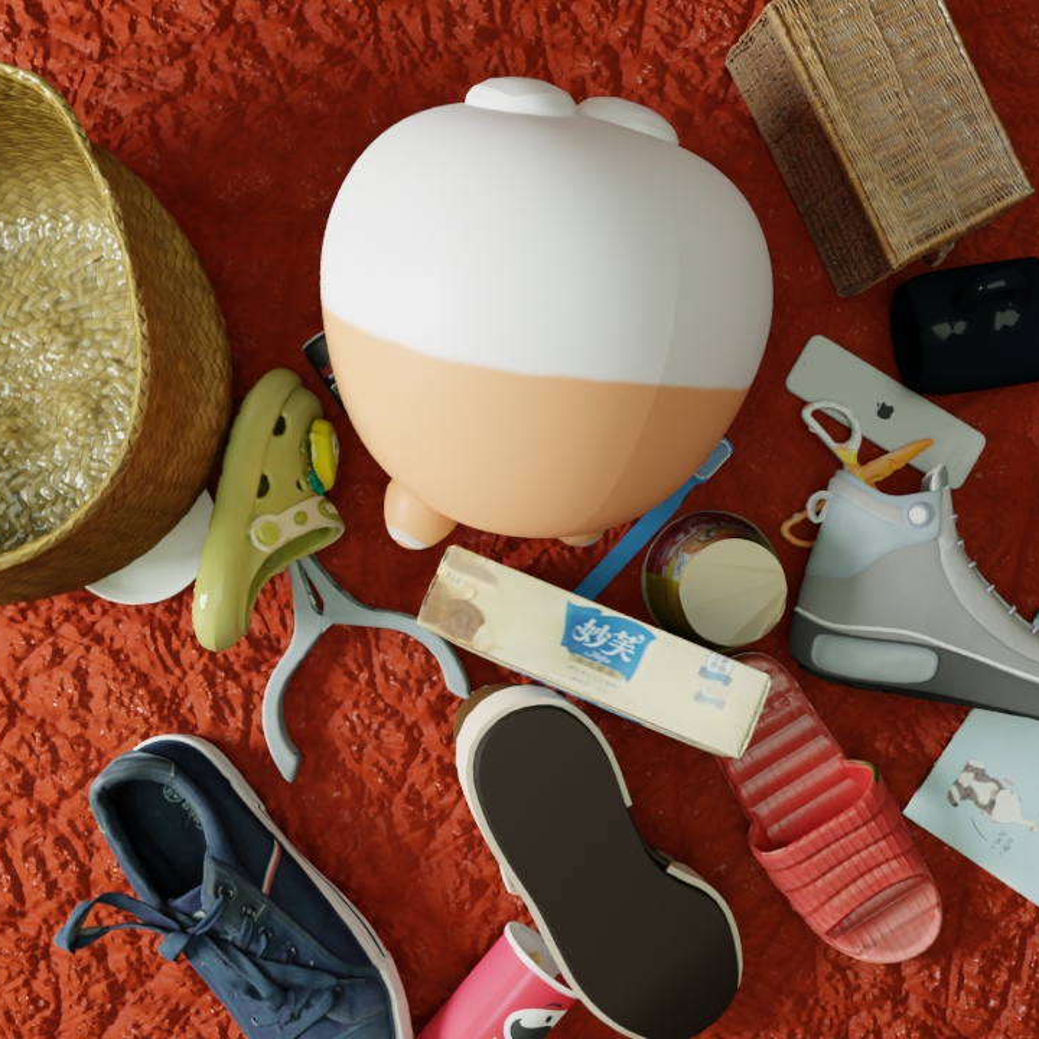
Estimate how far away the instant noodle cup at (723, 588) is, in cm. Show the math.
Edges: (641, 579), (786, 579)
Real size across the view ≈ 9.6 cm
Apparent size = 786 − 641 = 145 px
Focal length ≈ 1320 px
Distance from the camera = focal length × real size / apparent size = 1320 × 9.6 / 145 = 87.4 cm
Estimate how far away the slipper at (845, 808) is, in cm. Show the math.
Edges: (738, 655), (921, 954)
Real size across the view ≈ 24.2 cm
Apparent size = √((921 − 738)² + (954 − 655)²) = 351 px
Distance from the camera = focal length × real size / apparent size = 1320 × 24.2 / 351 = 91.0 cm
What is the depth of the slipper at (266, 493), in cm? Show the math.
Edges: (288, 369), (224, 650)
Real size across the view ≈ 18.4 cm
Apparent size = √((288 − 224)² + (650 − 369)²) = 288 px
Distance from the camera = focal length × real size / apparent size = 1320 × 18.4 / 288 = 84.3 cm
